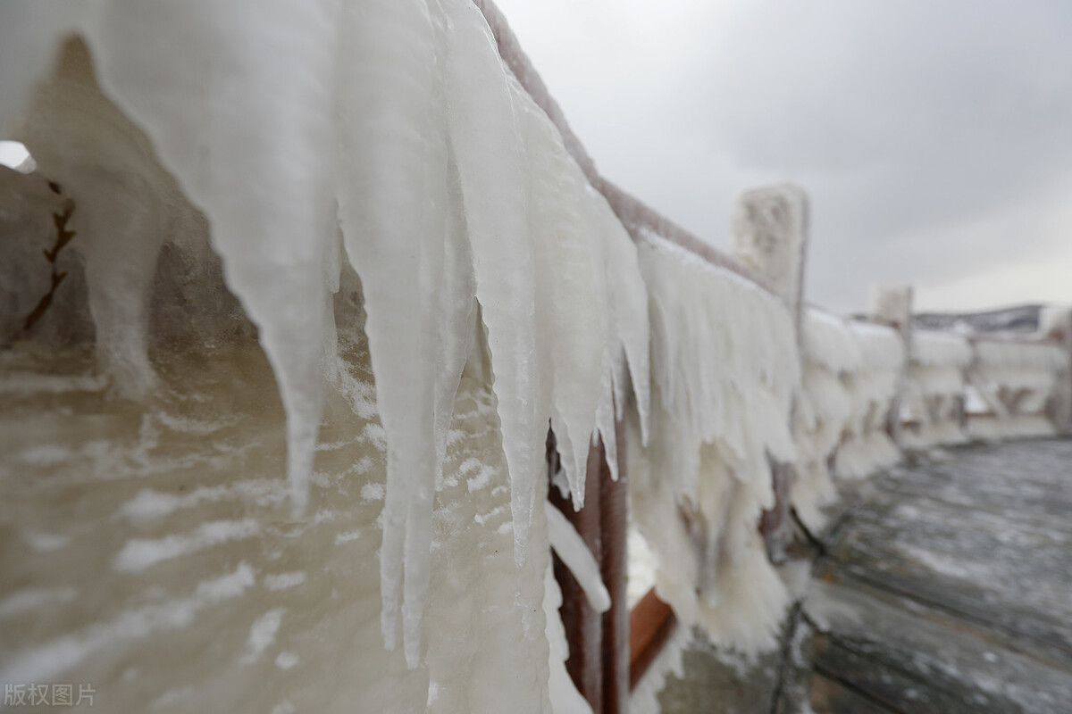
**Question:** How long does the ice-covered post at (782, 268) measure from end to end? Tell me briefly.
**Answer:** Measured along its longest side, the ice-covered post at (782, 268) is about 1.16m.

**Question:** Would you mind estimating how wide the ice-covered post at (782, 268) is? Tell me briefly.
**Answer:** Edge to edge, the ice-covered post at (782, 268) spans 0.24m.

